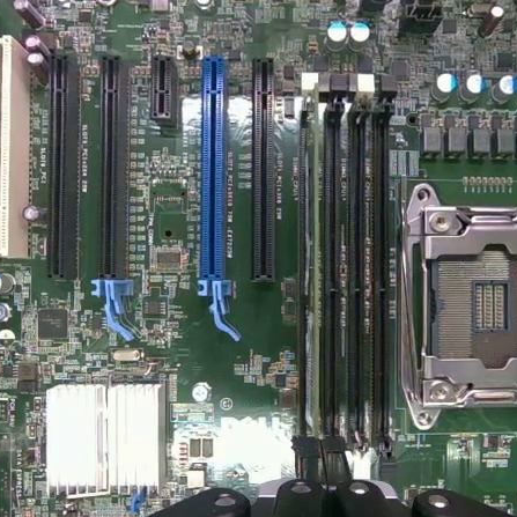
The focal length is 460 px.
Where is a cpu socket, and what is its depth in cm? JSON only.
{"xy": [492, 303], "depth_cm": 19.2}
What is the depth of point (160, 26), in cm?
19.2
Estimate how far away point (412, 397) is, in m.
0.191
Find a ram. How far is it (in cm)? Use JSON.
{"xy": [316, 278], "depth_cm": 19.1}
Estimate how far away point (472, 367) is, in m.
0.189
